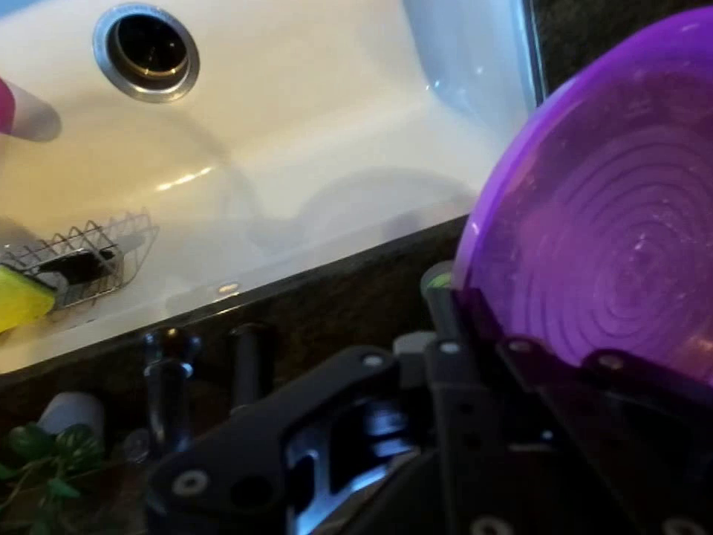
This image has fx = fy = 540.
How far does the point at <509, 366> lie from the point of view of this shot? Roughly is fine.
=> approximately 0.12 m
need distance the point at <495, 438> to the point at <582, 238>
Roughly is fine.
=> approximately 0.12 m
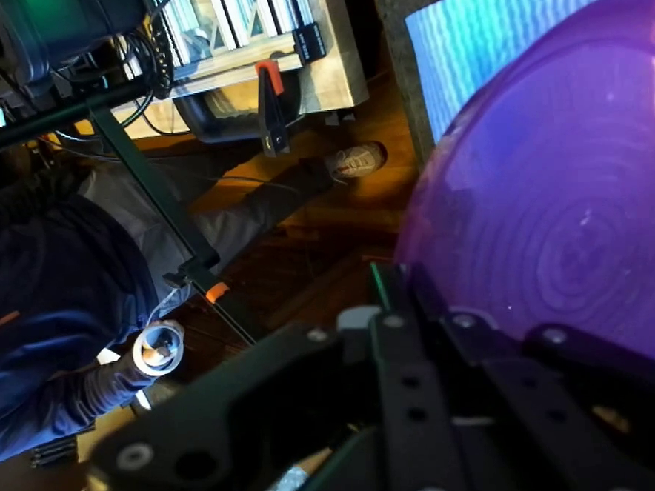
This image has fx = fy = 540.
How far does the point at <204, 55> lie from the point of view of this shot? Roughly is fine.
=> approximately 0.68 m
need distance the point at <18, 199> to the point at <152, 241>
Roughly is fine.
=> approximately 0.31 m
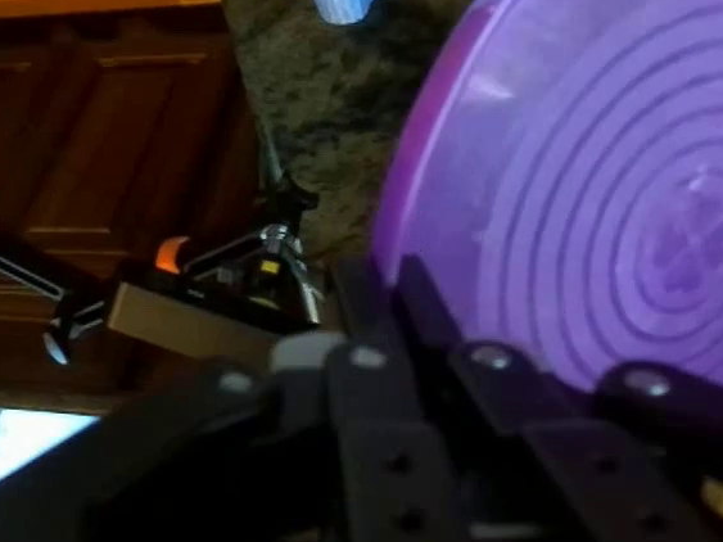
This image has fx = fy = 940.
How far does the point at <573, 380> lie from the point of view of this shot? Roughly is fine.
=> approximately 0.21 m
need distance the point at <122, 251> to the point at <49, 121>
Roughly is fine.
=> approximately 0.36 m
